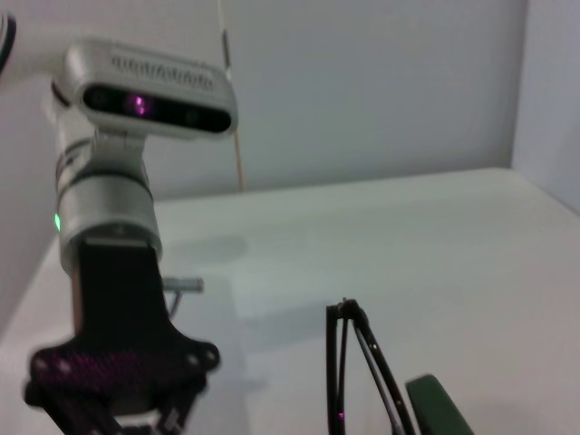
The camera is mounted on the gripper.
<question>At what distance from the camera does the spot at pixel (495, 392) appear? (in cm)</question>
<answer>Estimated at 41.6cm.</answer>
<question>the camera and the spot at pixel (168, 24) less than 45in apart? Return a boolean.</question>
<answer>True</answer>
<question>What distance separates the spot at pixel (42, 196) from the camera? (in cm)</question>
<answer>Approximately 68.5cm.</answer>
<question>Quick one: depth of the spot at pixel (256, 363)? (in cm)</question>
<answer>Its depth is about 44.6cm.</answer>
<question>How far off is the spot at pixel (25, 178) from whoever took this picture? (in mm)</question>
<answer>670mm, roughly.</answer>
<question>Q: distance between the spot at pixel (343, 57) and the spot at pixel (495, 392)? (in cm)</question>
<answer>I get 43.7cm.</answer>
